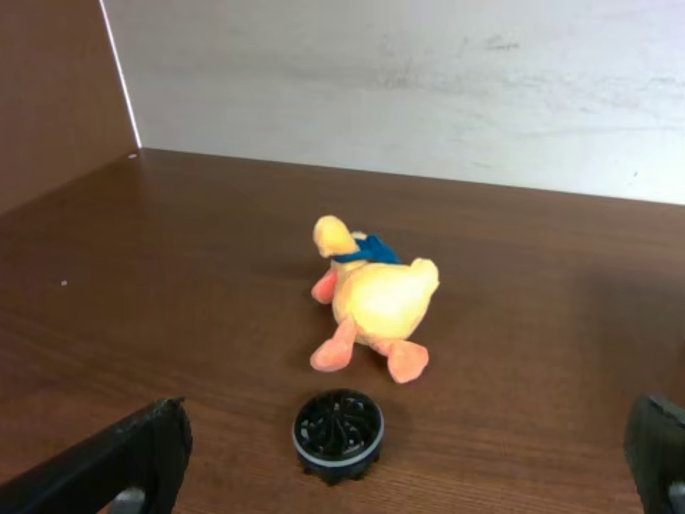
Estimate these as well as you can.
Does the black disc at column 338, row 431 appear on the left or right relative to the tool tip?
Left.
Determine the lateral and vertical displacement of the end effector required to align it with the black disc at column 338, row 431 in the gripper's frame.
Left by 4 cm; down by 13 cm.
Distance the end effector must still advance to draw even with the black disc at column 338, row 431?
12 cm.
